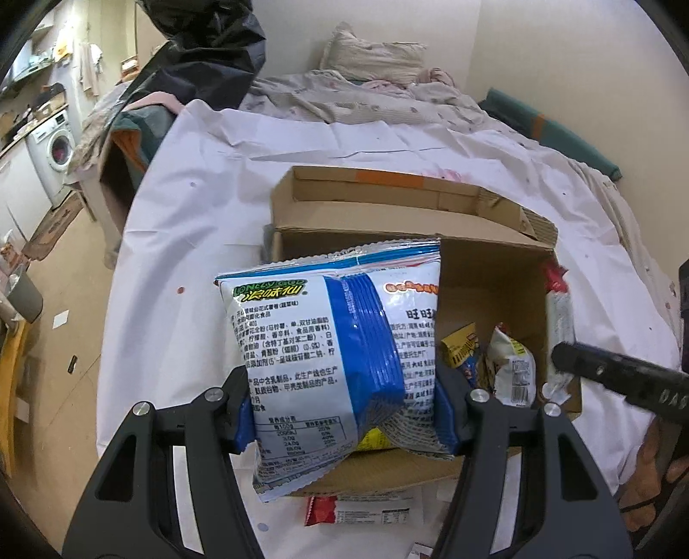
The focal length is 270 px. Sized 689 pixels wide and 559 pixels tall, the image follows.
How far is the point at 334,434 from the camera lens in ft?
0.24

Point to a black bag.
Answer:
[206,56]

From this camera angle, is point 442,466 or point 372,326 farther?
point 442,466

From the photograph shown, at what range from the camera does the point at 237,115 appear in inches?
18.30

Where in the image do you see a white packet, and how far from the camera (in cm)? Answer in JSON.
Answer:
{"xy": [512, 369], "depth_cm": 20.6}

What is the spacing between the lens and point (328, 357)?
0.251 feet

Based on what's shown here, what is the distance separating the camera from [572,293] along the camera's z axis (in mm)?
334

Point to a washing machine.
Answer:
[56,150]

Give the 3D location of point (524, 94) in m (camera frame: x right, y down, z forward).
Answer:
(0.993, -1.011, 0.958)

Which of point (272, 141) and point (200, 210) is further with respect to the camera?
point (272, 141)

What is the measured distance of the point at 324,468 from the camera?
8.1 centimetres

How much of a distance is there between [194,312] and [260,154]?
0.34 metres

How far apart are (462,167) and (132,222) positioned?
69.2cm

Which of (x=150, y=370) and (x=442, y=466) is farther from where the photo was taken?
(x=150, y=370)

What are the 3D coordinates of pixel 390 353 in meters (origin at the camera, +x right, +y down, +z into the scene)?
(0.014, 0.025, 0.080)

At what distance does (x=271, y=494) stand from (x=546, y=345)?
0.29 m

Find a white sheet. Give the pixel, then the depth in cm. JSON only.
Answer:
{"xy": [193, 206], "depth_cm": 34.3}

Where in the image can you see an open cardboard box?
(387,211)

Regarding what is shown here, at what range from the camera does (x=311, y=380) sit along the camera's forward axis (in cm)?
7.4

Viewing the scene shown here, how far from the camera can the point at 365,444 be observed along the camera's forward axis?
19.2cm

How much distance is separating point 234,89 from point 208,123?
17.2 centimetres

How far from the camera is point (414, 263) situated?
0.351ft

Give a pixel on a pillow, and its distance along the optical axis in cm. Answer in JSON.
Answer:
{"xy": [374, 56], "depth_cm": 104.8}
